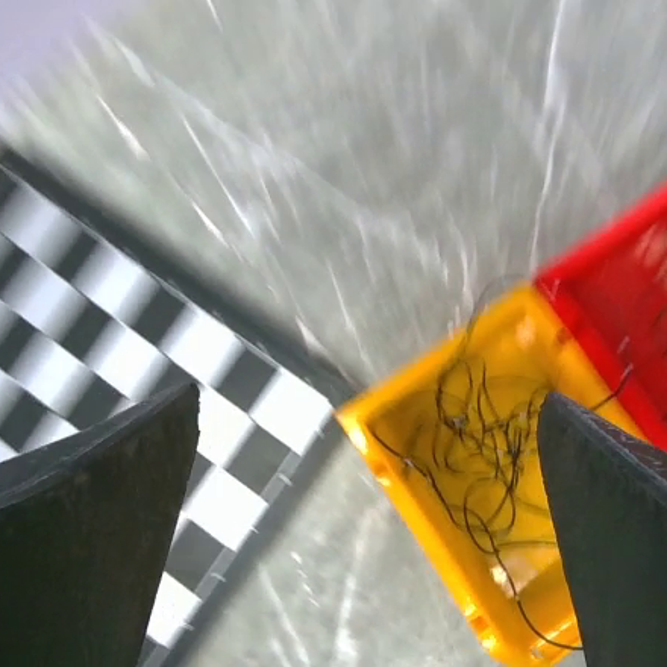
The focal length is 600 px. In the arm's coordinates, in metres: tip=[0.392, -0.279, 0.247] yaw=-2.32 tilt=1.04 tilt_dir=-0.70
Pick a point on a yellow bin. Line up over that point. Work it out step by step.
Yellow bin: at (411, 426)
Going straight down, the gripper lands at: (414, 416)
Offset right in the image ≈ -0.002 m
Offset up in the image ≈ -0.006 m
Image right, in the arm's axes = (cos(yaw), sin(yaw)) = (cos(-2.32), sin(-2.32)) = (-0.681, -0.732)
Image up, in the arm's axes = (-sin(yaw), cos(yaw)) = (0.732, -0.681)
Move = offset right × image right + offset up × image up = -0.002 × (-0.681, -0.732) + (-0.006) × (0.732, -0.681) = (-0.003, 0.006) m
New position = tip + move = (0.392, -0.279) + (-0.003, 0.006) = (0.389, -0.273) m
Distance to move = √((-0.003)² + 0.006²) = 0.007 m
Already lined up (within 0.02 m)? 0.007 < 0.02, so yes
